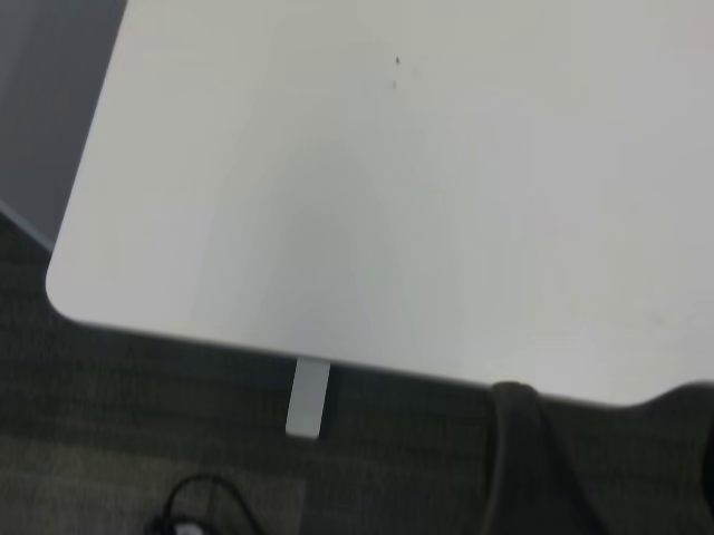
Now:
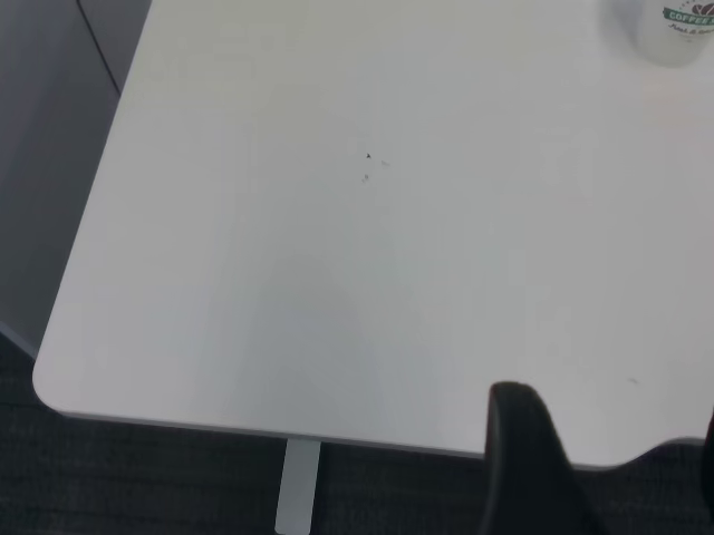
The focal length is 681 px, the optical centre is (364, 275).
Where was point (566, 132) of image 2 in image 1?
[612, 48]
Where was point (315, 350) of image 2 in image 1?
[330, 272]
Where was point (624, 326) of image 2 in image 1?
[653, 263]
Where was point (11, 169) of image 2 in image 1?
[24, 60]
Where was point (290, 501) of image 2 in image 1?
[301, 404]
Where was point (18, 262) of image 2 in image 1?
[33, 157]
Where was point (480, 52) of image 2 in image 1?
out of view
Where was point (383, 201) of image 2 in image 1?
[408, 117]
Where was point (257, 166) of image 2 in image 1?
[276, 72]
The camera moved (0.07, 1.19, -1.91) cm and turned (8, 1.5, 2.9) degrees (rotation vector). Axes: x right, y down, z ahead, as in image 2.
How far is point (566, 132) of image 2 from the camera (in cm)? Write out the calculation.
Match in image 1: (612, 48)
Lens distortion: small
Without the rotation = (612, 48) rotated by (-8, -1.5, -2.9) degrees = (575, 140)
Disparity in x = 575 - 566 = 9 px, too small to triangulate
Estimated depth ≈ 57.4 cm
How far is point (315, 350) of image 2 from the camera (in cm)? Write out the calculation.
Match in image 1: (330, 272)
Lens distortion: small
Without the rotation = (330, 272) rotated by (-8, -1.5, -2.9) degrees = (314, 370)
Disparity in y = 370 - 350 = 20 px
Pixels from centre = 370 - 275 = 95 px
Depth = (focal length · move down - pixels from centre · move ahead) / disparity = (681 · 1.19 - 95 · (-1.91)) / 20 = (810.39 - (-181.45)) / 20 = 991.84 / 20 = 49.6 cm
